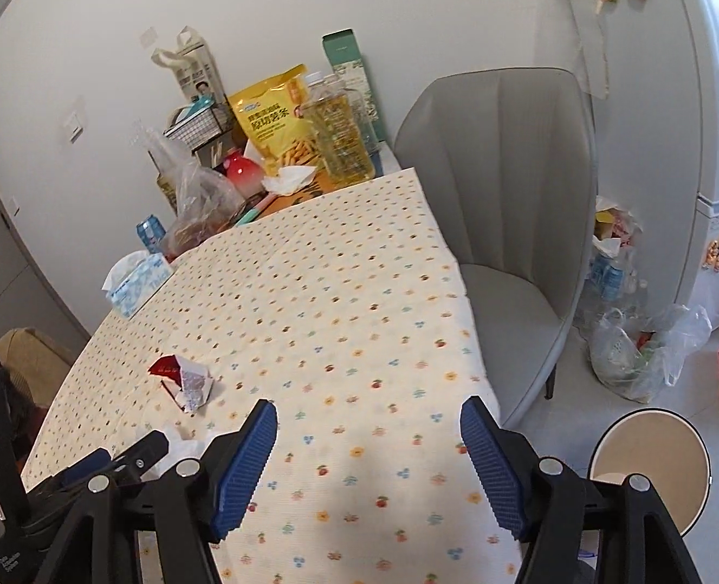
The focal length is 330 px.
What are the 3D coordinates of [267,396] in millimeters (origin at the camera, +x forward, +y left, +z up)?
(256, 75, -84)

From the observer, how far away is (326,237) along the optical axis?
45.8 centimetres

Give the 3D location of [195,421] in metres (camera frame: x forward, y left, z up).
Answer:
(0.258, 0.150, -0.115)

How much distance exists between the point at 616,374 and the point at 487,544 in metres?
0.898

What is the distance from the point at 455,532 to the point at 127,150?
1351 mm

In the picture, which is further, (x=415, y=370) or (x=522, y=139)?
(x=522, y=139)

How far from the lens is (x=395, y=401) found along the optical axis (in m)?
0.215

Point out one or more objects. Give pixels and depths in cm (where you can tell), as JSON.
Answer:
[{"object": "grey chair", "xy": [508, 225], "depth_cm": 67.3}, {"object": "round bin", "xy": [663, 445]}, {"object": "tissue", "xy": [186, 445], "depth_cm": 23.6}]

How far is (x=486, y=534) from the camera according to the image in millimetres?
128

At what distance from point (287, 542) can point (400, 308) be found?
20.5 centimetres

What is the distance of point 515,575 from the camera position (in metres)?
0.113

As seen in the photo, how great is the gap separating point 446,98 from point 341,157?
0.322m

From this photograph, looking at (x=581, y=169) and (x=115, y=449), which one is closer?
(x=115, y=449)

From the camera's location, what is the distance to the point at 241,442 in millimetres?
85

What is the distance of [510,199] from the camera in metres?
0.637

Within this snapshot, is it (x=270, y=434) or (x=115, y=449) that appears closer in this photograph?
(x=270, y=434)

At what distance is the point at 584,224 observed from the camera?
1.494 ft

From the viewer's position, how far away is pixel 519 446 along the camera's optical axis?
0.259 ft
